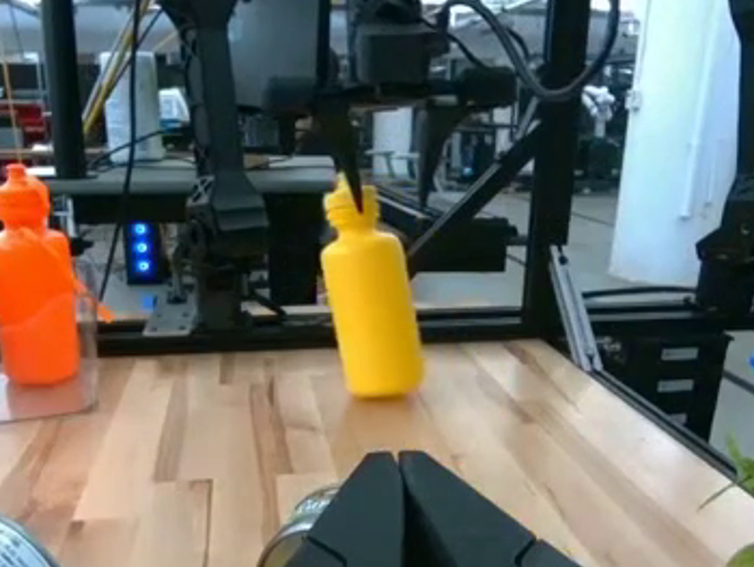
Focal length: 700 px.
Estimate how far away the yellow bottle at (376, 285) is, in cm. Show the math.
True span: about 7.1 cm
Opposite edges: (327, 294), (407, 280)
Apparent span = sqrt((407 - 327)^2 + (294 - 280)^2) = 81 px
Depth = focal length * true span / apparent span = 700 * 7.1 / 81 = 61.4 cm
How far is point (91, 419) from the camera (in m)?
0.586
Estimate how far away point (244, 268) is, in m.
0.743
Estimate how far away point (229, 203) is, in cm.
69.1
